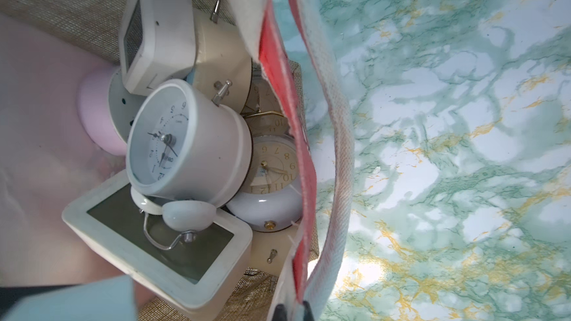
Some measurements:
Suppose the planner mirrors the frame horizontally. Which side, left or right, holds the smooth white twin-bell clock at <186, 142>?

right

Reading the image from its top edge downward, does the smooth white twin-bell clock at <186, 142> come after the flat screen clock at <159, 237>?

no

